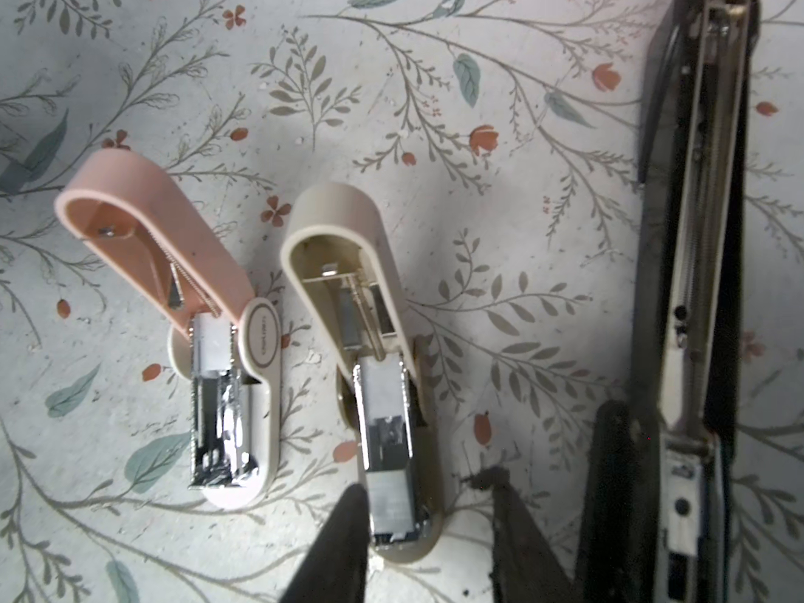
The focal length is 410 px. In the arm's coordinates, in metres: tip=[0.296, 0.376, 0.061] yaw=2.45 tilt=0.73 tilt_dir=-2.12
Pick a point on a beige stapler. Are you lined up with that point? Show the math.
Beige stapler: at (374, 361)
Spot straight below the gripper: (441, 471)
Error right in the picture ~ -0.018 m
Error up in the picture ~ 0.032 m
Picture right, in the arm's axes = (cos(yaw), sin(yaw)) = (cos(2.45), sin(2.45)) = (-0.770, 0.638)
Picture up, in the arm's axes = (-sin(yaw), cos(yaw)) = (-0.638, -0.770)
Move = error right * picture right + error up * picture up = -0.018 * (-0.770, 0.638) + 0.032 * (-0.638, -0.770) = (-0.007, -0.036) m
Goal = tip + move = (0.296, 0.376) + (-0.007, -0.036) = (0.289, 0.340) m
Distance to move = sqrt((-0.007)**2 + (-0.036)**2) = 0.037 m
Lined up (within 0.02 m)? 0.037 >= 0.02, so no
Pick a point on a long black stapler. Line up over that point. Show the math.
Long black stapler: at (696, 273)
Spot straight below the gripper: (441, 471)
Error right in the picture ~ 0.078 m
Error up in the picture ~ 0.056 m
Picture right, in the arm's axes = (cos(yaw), sin(yaw)) = (cos(2.45), sin(2.45)) = (-0.770, 0.638)
Picture up, in the arm's axes = (-sin(yaw), cos(yaw)) = (-0.638, -0.770)
Move = error right * picture right + error up * picture up = 0.078 * (-0.770, 0.638) + 0.056 * (-0.638, -0.770) = (-0.096, 0.007) m
Goal = tip + move = (0.296, 0.376) + (-0.096, 0.007) = (0.200, 0.383) m
Distance to move = sqrt((-0.096)**2 + 0.007**2) = 0.096 m
Lined up before moving (within 0.02 m)? 0.096 >= 0.02, so no
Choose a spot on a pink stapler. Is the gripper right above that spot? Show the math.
Pink stapler: at (197, 324)
Spot straight below the gripper: (441, 471)
Error right in the picture ~ -0.080 m
Error up in the picture ~ 0.044 m
Picture right, in the arm's axes = (cos(yaw), sin(yaw)) = (cos(2.45), sin(2.45)) = (-0.770, 0.638)
Picture up, in the arm's axes = (-sin(yaw), cos(yaw)) = (-0.638, -0.770)
Move = error right * picture right + error up * picture up = -0.080 * (-0.770, 0.638) + 0.044 * (-0.638, -0.770) = (0.034, -0.085) m
Goal = tip + move = (0.296, 0.376) + (0.034, -0.085) = (0.330, 0.291) m
Distance to move = sqrt(0.034**2 + (-0.085)**2) = 0.092 m
Lined up (within 0.02 m)? 0.092 >= 0.02, so no
